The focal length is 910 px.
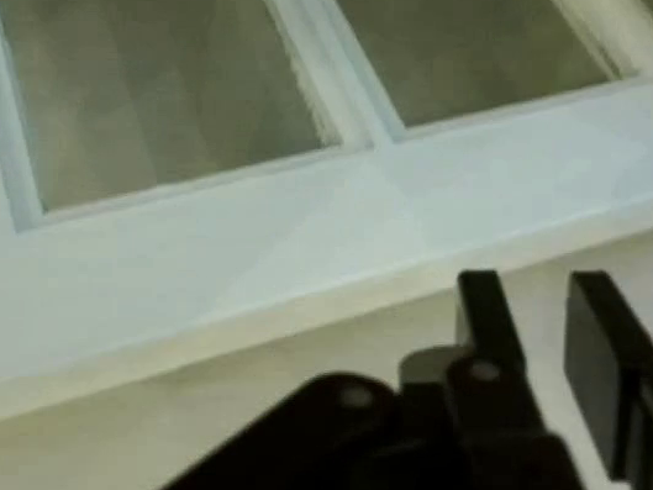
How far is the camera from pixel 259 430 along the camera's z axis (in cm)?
11.4

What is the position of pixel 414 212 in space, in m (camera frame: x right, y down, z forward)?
(0.030, -0.011, 0.307)

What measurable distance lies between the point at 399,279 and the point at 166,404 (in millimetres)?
152

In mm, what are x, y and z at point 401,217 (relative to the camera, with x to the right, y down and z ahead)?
(26, -9, 305)

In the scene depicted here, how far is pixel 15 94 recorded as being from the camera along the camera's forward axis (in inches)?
13.23

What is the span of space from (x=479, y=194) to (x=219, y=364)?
157mm

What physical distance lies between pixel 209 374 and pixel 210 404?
14mm

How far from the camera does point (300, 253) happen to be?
11.57 inches

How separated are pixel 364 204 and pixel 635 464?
7.19 inches

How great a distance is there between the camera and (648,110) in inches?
13.57

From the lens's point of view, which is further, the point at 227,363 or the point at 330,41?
the point at 227,363

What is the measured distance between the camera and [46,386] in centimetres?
27.4

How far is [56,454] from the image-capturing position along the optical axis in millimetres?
396

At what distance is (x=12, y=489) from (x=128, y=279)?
15.5cm

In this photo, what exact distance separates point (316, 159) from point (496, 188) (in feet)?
0.21

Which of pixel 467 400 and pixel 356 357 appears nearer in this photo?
pixel 467 400

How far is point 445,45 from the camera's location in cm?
37.7

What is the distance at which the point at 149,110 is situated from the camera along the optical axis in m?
0.35

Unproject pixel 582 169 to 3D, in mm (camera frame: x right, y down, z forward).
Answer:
(93, -28, 324)

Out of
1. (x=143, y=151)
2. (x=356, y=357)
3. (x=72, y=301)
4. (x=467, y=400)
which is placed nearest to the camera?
(x=467, y=400)

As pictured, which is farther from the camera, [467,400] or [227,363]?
[227,363]

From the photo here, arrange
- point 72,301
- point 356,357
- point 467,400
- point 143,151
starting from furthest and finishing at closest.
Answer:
point 356,357 > point 143,151 > point 72,301 > point 467,400

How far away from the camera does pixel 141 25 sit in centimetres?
37.8
